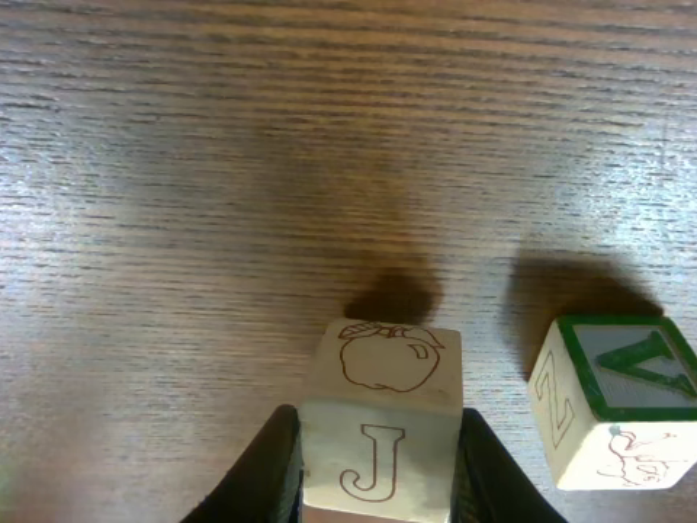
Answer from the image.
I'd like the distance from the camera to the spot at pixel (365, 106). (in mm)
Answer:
Maybe 82 mm.
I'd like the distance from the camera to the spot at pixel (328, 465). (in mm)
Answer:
Maybe 89 mm.
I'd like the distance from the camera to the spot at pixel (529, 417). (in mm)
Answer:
Maybe 142 mm.
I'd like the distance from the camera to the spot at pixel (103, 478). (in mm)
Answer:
Maybe 173 mm.
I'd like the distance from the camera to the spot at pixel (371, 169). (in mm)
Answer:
Maybe 89 mm.
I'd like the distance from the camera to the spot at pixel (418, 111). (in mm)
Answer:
Maybe 82 mm.
